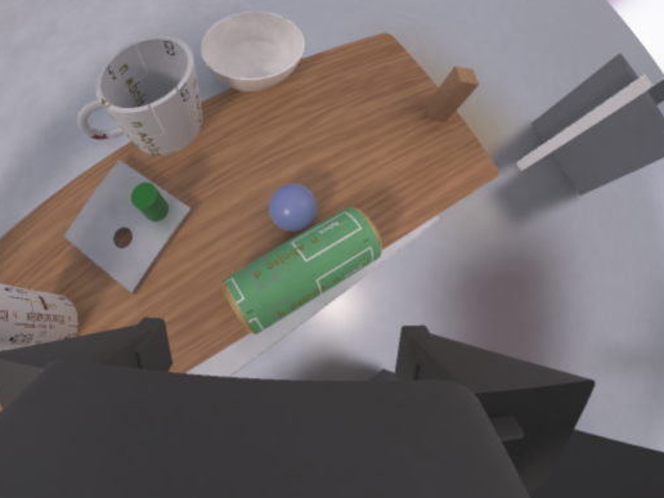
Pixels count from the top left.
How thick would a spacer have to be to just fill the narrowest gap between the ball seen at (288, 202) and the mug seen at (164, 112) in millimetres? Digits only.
107
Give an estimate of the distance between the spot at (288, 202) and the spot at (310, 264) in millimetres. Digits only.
58
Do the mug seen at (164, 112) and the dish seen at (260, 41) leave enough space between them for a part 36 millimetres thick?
nope
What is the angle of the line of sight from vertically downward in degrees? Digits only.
16
